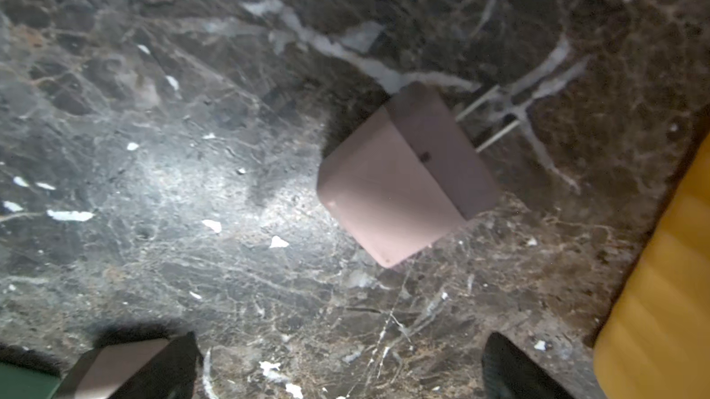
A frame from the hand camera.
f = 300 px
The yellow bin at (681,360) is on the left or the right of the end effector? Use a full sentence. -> With the gripper as reference, the yellow bin at (681,360) sits to the right.
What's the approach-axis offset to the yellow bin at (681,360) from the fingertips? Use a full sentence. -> To be level with the yellow bin at (681,360), the gripper must still advance 1cm.
